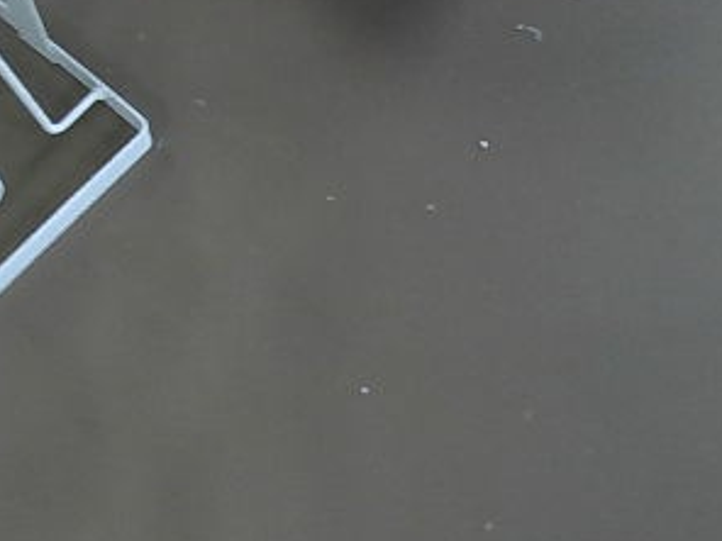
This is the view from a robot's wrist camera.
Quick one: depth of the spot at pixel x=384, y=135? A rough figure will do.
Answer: Depth: 17 inches.
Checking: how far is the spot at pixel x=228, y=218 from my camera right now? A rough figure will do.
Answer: The depth is 16 inches.
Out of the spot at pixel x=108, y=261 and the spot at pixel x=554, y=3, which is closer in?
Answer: the spot at pixel x=108, y=261
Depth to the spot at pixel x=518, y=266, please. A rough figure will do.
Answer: The spot at pixel x=518, y=266 sits about 17 inches away.
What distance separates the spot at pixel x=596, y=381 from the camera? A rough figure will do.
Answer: Maybe 16 inches.
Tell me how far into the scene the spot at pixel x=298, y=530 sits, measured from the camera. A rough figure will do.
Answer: 15 inches from the camera.
